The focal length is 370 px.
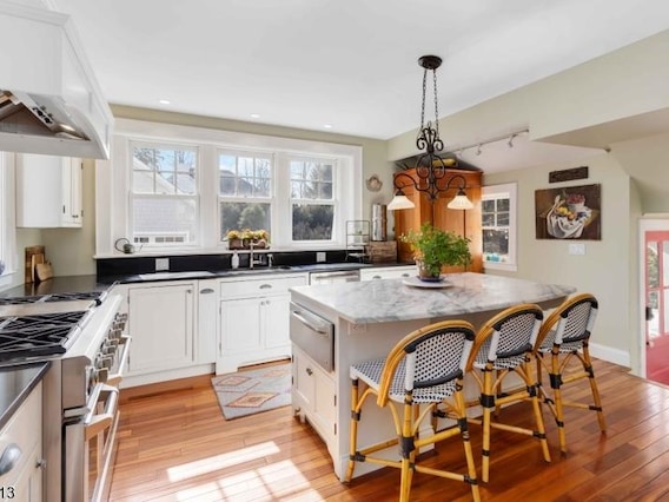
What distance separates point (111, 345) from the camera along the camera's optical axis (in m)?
1.77

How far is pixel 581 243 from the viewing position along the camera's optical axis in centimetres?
401

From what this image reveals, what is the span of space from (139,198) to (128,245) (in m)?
0.53

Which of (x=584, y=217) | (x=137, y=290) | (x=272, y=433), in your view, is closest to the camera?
(x=272, y=433)

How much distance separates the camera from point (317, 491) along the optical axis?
1.90 metres

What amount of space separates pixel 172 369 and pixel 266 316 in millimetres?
952

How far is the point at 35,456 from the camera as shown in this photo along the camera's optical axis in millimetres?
1091

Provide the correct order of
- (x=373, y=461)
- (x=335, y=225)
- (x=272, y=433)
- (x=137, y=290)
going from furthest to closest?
(x=335, y=225), (x=137, y=290), (x=272, y=433), (x=373, y=461)

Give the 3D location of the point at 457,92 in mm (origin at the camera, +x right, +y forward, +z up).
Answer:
(1073, 3235, 1383)

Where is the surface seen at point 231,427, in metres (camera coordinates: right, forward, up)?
(-0.71, 2.54, -1.22)

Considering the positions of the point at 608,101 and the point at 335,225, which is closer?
the point at 608,101

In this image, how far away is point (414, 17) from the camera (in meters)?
2.13

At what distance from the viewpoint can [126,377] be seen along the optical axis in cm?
309

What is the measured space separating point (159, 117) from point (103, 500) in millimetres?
3281

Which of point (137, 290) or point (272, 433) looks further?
point (137, 290)

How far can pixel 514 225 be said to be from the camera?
469cm

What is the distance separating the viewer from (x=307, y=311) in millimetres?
2303

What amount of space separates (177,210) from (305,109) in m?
1.73

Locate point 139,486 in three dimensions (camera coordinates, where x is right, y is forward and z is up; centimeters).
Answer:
(-103, 193, -124)

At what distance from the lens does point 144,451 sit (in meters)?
2.24

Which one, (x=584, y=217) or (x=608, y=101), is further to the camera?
(x=584, y=217)

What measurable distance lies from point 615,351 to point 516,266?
135cm

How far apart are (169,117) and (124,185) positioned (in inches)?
32.4
